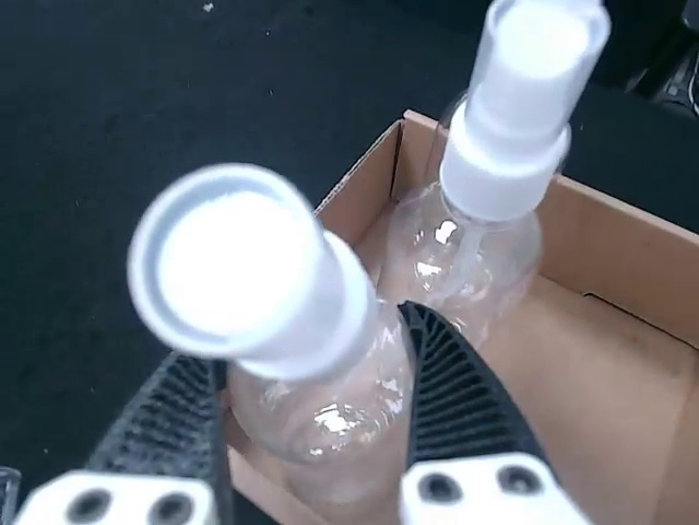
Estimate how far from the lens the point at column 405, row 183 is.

23.6 cm

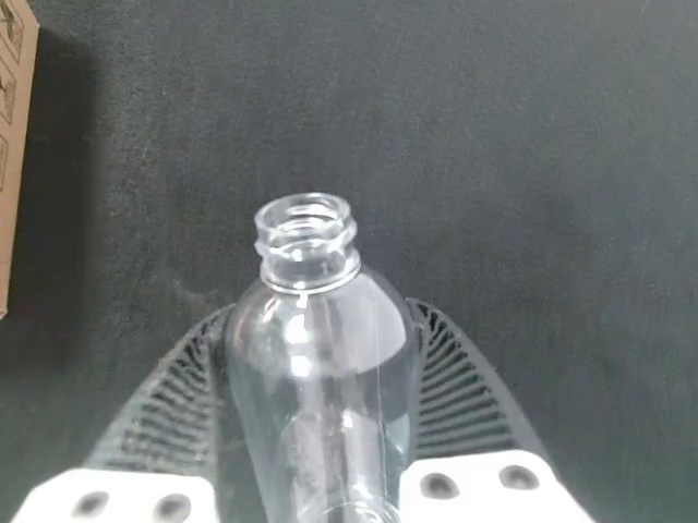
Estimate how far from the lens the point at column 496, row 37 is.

28.0 cm

